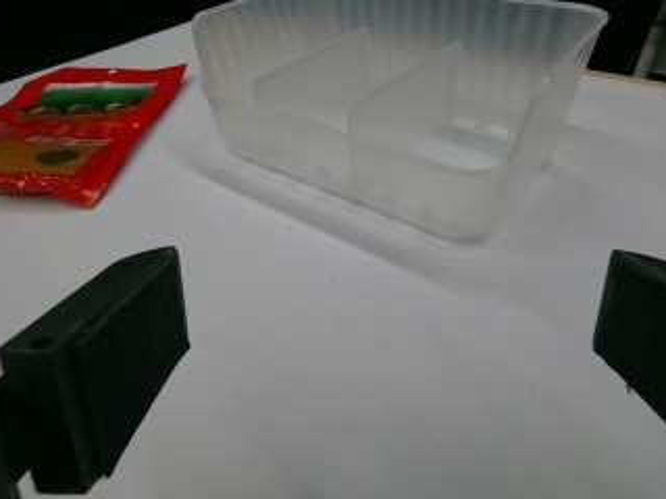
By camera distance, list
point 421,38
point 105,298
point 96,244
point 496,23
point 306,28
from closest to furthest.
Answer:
point 105,298 → point 96,244 → point 496,23 → point 421,38 → point 306,28

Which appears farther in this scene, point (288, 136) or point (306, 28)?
point (306, 28)

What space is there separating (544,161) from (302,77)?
0.171 metres

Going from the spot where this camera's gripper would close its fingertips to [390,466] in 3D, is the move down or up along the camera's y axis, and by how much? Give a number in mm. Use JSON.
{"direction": "down", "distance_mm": 71}

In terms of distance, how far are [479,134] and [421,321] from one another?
0.603ft

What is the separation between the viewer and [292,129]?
0.887 ft

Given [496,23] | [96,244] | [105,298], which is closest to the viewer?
[105,298]

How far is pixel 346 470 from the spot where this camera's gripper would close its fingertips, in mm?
90

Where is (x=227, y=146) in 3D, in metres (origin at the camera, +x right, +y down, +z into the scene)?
(-0.077, -0.076, 0.335)

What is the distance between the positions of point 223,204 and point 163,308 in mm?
217

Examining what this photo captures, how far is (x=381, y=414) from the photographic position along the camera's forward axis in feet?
0.588

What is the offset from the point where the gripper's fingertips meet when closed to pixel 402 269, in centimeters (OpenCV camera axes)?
(2.4, 0.2, 12.6)

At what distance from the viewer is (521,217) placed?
0.262m

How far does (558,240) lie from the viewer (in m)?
0.245

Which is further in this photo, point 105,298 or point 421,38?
point 421,38

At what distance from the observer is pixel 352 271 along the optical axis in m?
0.240

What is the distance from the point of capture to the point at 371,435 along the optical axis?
173mm

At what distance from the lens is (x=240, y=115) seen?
29.7 centimetres

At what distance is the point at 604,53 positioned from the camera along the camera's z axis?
5.018 ft

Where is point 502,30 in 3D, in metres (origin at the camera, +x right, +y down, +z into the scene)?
(0.112, -0.145, 0.294)

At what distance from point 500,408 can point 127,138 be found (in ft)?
1.075

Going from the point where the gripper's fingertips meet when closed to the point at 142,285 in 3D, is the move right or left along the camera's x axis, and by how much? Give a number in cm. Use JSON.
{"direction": "left", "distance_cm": 4.5}

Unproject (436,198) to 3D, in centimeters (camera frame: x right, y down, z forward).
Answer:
(5.3, -2.6, 23.2)

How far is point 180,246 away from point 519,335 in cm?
18.9

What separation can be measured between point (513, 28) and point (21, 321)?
33.5 centimetres

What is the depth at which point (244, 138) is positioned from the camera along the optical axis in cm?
31.0
